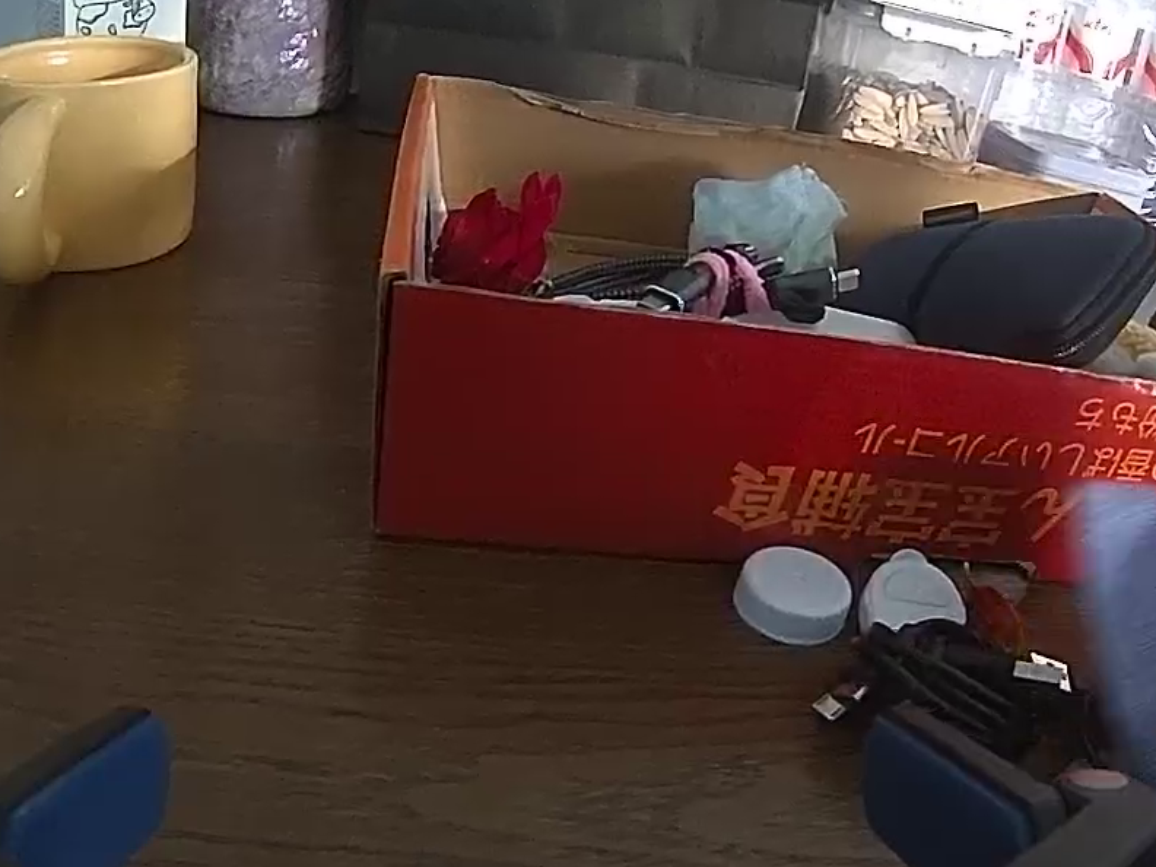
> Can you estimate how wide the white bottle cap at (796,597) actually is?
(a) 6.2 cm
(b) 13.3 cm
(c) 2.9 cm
(c) 2.9 cm
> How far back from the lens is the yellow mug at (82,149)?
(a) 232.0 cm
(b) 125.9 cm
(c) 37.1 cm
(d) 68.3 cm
(c) 37.1 cm
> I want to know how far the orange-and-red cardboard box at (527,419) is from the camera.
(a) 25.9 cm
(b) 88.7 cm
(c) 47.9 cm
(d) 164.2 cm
(a) 25.9 cm
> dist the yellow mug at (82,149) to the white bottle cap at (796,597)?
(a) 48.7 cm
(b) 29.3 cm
(b) 29.3 cm
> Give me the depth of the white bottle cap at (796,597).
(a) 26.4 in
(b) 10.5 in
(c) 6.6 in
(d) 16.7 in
(b) 10.5 in
